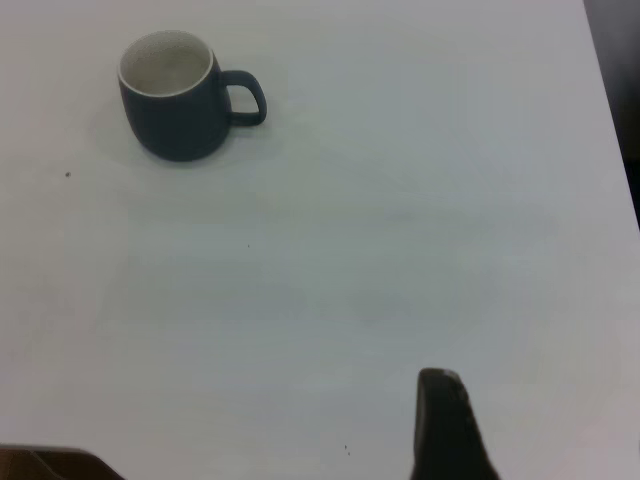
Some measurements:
- I want to know how far the surface at [597, 356] is from the camera. (Unit: millimetres)
- 480 mm.
- I want to know how far the surface at [369, 326] is from the camera. (Unit: millimetres)
- 491 mm.
- I want to know how far the surface at [219, 196] is from the camera. (Unit: millimetres)
- 549 mm.
- I want to know how far the surface at [627, 286] is from the camera. (Unit: millimetres)
- 508 mm.
- I want to know how far the surface at [46, 437] is from the camera. (Unit: millimetres)
- 450 mm.
- I want to know how far the surface at [244, 127] is from the camera. (Unit: millimetres)
- 585 mm.
- How far into the scene is the surface at [381, 46], counting from the camera? (Unit: millimetres)
- 635 mm.
